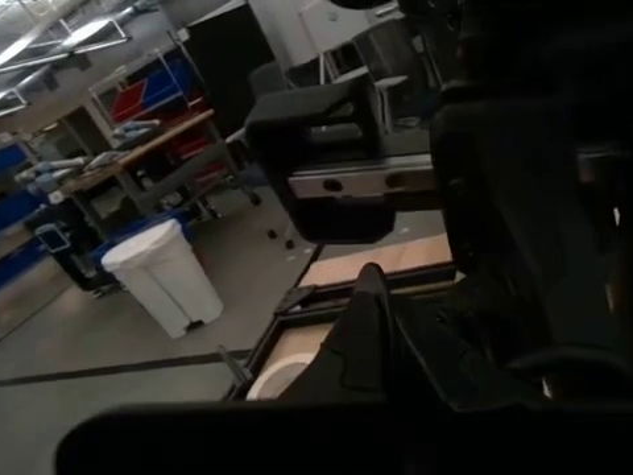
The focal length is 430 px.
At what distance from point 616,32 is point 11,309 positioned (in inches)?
227.84

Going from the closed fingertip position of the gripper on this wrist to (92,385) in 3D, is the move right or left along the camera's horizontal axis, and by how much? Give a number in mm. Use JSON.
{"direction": "left", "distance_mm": 1323}

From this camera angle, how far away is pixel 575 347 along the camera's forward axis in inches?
3.03

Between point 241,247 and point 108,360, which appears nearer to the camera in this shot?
point 108,360

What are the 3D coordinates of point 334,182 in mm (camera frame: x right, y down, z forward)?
(6, -16, 128)

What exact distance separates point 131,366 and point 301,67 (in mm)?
3476

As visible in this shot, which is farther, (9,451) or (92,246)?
(92,246)

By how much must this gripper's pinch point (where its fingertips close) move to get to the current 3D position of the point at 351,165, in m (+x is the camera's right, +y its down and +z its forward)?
(-0.010, -0.041, 0.016)

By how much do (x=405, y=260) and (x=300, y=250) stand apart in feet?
7.364

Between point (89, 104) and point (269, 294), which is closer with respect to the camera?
point (269, 294)

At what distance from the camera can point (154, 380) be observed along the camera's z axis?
2328 mm

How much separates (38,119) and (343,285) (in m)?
5.925

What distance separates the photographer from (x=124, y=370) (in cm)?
259.3

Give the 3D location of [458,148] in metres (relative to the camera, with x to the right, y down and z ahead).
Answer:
(0.032, -0.020, 0.095)

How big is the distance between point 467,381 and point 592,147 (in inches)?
2.67

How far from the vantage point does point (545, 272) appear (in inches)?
3.32

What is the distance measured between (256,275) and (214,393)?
3.267 ft

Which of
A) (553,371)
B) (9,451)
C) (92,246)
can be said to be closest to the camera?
(553,371)

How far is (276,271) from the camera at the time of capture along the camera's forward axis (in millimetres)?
2778

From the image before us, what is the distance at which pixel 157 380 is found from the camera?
2.313 meters

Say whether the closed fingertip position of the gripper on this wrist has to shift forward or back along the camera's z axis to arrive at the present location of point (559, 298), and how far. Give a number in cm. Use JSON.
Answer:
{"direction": "back", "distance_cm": 2.7}

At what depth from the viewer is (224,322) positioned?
98.55 inches

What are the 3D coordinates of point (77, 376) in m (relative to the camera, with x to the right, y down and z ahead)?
(-1.504, 0.880, 2.813)

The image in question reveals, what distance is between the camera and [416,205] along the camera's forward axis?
0.130 m

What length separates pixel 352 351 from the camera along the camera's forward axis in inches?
2.88

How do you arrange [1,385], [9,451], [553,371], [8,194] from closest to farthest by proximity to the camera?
[553,371] → [9,451] → [1,385] → [8,194]

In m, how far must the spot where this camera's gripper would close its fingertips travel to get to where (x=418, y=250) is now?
0.588
